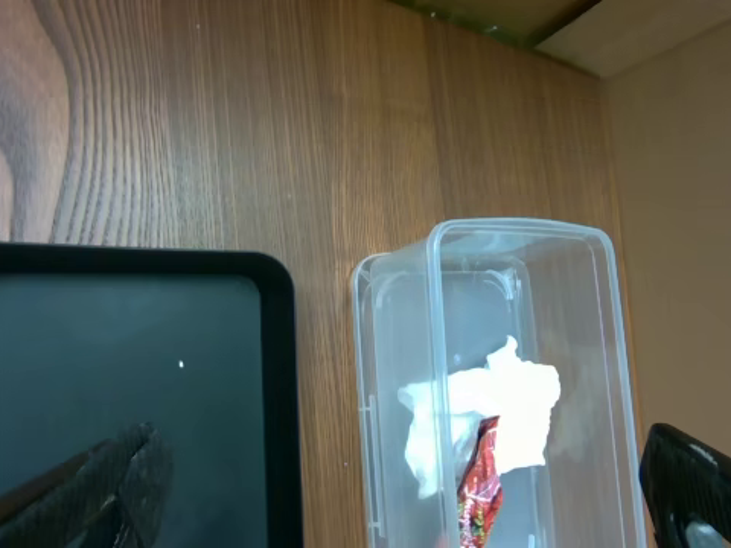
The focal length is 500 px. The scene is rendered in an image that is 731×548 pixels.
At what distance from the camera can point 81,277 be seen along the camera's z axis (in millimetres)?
302

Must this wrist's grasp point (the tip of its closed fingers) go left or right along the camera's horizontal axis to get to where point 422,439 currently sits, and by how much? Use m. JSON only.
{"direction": "right", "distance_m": 0.034}

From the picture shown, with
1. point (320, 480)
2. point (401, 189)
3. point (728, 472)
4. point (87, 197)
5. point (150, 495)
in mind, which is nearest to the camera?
point (728, 472)

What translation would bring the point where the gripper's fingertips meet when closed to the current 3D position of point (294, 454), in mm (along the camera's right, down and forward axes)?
(-53, 86, 238)

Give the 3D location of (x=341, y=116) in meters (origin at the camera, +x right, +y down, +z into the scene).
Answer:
(-0.018, -0.128, 0.405)

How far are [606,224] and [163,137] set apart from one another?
47.5cm

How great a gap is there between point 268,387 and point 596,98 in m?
0.517

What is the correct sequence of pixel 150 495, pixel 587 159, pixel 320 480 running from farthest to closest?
pixel 587 159 > pixel 320 480 > pixel 150 495

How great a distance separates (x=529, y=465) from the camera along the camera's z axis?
42.1 cm

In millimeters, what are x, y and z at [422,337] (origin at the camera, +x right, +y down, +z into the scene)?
(37, 41, 316)

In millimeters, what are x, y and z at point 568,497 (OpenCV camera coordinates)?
(184, 202, 429)

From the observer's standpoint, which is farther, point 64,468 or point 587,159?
point 587,159

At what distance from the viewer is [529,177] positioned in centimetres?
50.6

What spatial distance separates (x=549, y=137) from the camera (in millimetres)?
531

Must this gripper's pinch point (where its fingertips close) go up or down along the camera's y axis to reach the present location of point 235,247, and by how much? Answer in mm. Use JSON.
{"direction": "up", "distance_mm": 52}

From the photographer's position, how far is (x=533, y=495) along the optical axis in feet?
1.469

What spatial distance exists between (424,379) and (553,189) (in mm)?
306

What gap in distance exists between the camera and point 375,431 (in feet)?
1.239

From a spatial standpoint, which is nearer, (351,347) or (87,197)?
(87,197)

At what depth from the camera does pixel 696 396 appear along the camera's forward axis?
490 mm

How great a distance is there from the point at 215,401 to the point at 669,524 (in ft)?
0.952

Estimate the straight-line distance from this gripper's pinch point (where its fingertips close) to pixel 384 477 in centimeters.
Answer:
30.2

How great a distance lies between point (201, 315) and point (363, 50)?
0.259 metres

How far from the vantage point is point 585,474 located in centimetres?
41.2

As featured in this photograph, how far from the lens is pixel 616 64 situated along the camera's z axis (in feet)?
1.822

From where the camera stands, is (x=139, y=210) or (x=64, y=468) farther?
(x=139, y=210)

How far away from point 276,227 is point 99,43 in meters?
0.159
